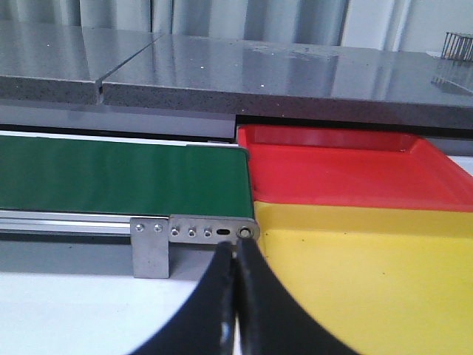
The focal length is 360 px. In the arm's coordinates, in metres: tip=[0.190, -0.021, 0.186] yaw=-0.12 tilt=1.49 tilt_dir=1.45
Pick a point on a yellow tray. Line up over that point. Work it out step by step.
Yellow tray: at (383, 276)
Going straight down, the gripper lands: below the image
Offset right in the image ≈ 0.147 m
Offset up in the image ≈ 0.194 m
Image right, in the arm's axes = (cos(yaw), sin(yaw)) = (cos(-0.12), sin(-0.12)) = (0.993, -0.120)
Image up, in the arm's axes = (-sin(yaw), cos(yaw)) = (0.120, 0.993)
Move = offset right × image right + offset up × image up = 0.147 × (0.993, -0.120) + 0.194 × (0.120, 0.993) = (0.169, 0.175) m
Target = tip + move = (0.190, -0.021) + (0.169, 0.175) = (0.359, 0.154) m
Length of the move = √(0.169² + 0.175²) = 0.243 m
Lined up already (within 0.02 m)? 0.243 ≥ 0.02, so no
